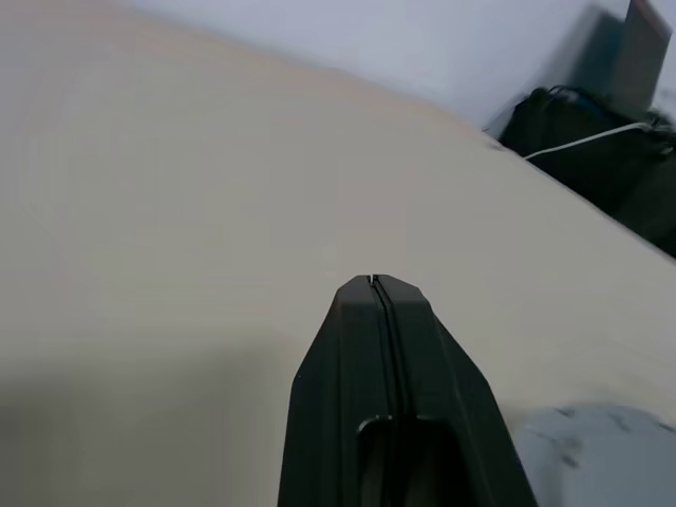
camera range to pixel (595,97) (cm):
88.9
farthest of pixel (635,39) and pixel (383,365):
pixel (635,39)
farther from viewpoint pixel (467,381) vs pixel (570,25):
pixel (570,25)
pixel (526,37) observed depth (cm):
88.6
pixel (405,89) distance from lens (cm):
81.9
true distance pixel (467,381) to pixel (526,37) (cm):
103.1
